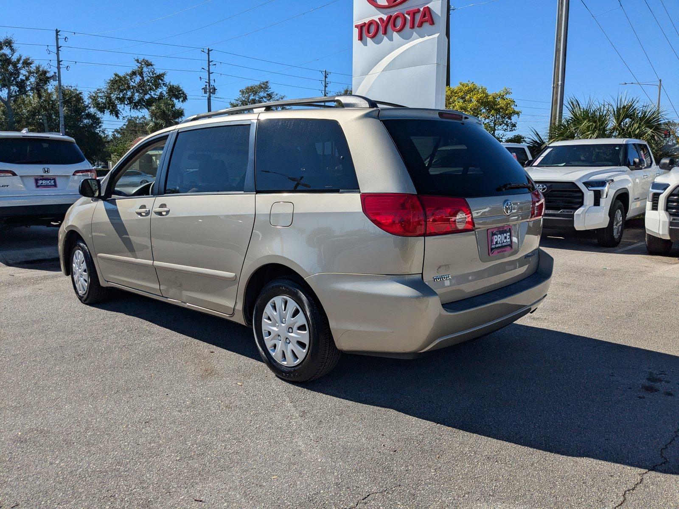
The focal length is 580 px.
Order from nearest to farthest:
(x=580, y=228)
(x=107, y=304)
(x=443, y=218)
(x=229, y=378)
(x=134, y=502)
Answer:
(x=134, y=502) < (x=443, y=218) < (x=229, y=378) < (x=107, y=304) < (x=580, y=228)

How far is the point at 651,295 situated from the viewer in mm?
6227

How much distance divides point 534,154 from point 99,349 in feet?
51.3

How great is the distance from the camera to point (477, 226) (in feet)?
11.4

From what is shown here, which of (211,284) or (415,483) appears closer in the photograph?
(415,483)

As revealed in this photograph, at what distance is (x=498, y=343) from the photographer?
466 cm

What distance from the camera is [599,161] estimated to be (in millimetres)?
10555

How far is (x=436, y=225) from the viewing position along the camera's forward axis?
3.27 m

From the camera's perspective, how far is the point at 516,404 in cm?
353

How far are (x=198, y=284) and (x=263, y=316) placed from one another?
29.4 inches

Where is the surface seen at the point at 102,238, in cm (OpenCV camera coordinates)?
(-221, -15, 541)

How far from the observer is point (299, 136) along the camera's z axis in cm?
379

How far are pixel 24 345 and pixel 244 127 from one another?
8.47 feet

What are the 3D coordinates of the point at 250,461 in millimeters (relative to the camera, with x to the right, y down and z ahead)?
(-450, 1048, 2934)

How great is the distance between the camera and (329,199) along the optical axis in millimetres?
3482

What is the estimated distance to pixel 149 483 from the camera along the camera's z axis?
2.74 meters

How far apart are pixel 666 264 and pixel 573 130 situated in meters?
8.98

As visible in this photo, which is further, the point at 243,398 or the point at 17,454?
the point at 243,398

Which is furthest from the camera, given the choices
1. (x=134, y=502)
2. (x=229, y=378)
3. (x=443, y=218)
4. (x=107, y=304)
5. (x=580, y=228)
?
(x=580, y=228)

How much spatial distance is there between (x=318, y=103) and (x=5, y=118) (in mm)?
52718

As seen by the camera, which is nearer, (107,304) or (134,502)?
(134,502)

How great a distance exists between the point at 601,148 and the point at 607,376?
795cm

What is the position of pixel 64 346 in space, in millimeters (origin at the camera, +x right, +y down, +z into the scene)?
(-2237, 747, 4715)
